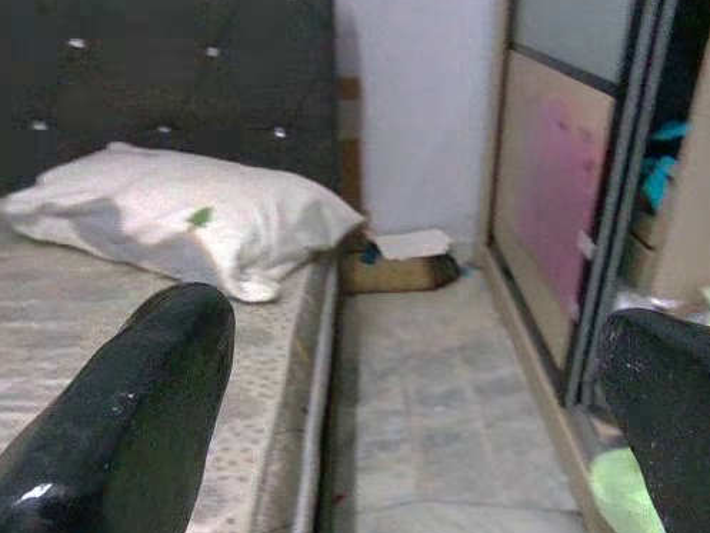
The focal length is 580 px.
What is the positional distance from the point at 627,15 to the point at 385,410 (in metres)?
0.855

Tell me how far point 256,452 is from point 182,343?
1.997 ft

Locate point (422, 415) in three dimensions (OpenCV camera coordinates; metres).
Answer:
(0.144, 0.317, 1.229)

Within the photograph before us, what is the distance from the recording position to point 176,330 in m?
0.082

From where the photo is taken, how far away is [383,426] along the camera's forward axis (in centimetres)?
119.5

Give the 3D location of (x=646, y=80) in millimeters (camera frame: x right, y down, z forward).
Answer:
(440, -280, 867)

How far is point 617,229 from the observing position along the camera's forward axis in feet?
3.174

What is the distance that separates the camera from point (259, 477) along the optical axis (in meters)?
0.615

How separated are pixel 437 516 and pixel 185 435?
1.012 m

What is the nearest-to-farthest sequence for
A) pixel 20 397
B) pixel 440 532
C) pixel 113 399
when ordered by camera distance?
pixel 113 399, pixel 20 397, pixel 440 532

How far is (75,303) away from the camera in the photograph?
962 millimetres

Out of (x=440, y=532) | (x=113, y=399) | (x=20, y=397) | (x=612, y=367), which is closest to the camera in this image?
(x=113, y=399)

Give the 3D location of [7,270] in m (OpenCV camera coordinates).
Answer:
(-0.629, 0.008, 1.084)

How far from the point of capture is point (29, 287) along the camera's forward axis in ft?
3.326

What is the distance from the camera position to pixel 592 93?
1000 millimetres

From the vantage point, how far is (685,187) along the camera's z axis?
0.937m

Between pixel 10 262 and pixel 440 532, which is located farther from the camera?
pixel 10 262

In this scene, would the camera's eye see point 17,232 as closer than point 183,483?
No

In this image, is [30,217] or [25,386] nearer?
[25,386]

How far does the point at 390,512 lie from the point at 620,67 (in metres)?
0.822

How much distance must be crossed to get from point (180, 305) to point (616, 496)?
852 mm

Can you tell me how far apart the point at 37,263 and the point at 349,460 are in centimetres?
69.1

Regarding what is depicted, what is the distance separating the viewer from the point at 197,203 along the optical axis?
1.007 meters
